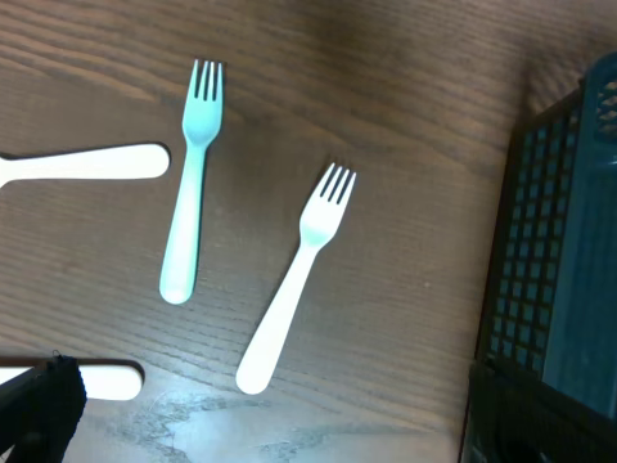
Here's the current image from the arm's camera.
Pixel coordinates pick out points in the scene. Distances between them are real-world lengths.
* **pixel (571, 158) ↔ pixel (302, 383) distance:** 8 inches
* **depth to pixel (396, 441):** 11 inches
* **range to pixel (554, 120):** 10 inches
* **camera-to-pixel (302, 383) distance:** 11 inches
